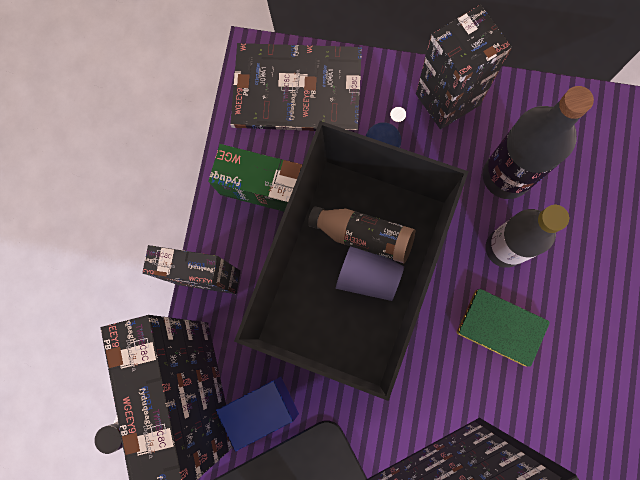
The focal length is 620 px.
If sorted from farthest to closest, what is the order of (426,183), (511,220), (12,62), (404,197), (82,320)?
(12,62)
(82,320)
(404,197)
(426,183)
(511,220)

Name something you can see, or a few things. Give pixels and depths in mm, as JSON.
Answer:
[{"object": "box", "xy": [166, 396], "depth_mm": 648}]

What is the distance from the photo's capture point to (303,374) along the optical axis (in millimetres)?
916

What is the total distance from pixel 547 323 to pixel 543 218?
0.793 feet

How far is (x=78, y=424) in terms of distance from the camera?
1567 mm

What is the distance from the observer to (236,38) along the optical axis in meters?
1.007

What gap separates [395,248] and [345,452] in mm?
305

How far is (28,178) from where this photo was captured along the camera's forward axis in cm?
167.9

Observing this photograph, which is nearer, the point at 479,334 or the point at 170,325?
the point at 170,325

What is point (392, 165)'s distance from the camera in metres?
0.856

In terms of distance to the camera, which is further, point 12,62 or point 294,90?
point 12,62

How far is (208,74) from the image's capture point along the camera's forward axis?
1702 mm

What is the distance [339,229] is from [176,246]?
881mm

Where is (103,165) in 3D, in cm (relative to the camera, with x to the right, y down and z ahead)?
(-58.4, -20.1, 167.4)

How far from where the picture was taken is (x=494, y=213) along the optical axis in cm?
94.0

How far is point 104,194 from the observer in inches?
65.40

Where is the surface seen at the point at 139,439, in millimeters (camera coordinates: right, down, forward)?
(-185, 205, 637)

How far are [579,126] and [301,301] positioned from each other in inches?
19.86
